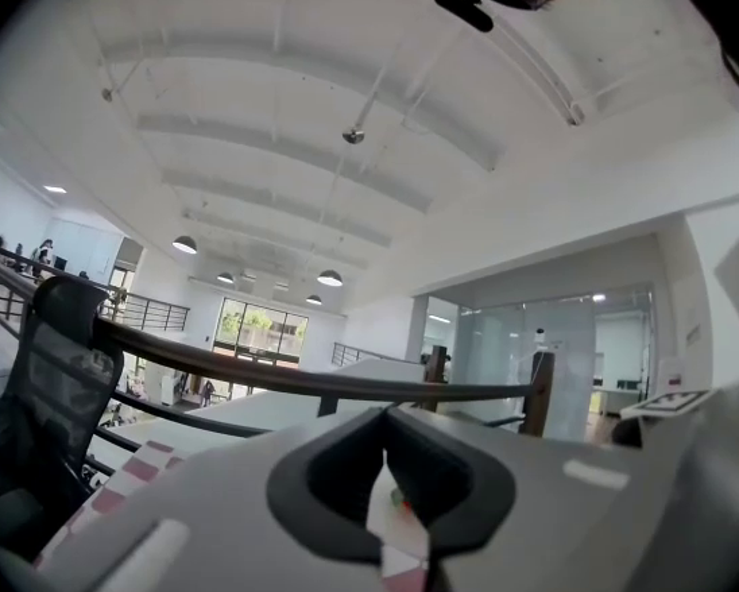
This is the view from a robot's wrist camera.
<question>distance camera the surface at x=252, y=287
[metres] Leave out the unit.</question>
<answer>5.59</answer>
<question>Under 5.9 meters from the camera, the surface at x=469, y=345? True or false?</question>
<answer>True.</answer>
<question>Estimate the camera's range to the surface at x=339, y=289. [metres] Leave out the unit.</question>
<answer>6.13</answer>
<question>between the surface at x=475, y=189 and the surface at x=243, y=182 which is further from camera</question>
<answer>surface at x=243, y=182</answer>
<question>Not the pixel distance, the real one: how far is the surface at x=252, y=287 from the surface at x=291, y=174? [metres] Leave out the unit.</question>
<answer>3.69</answer>
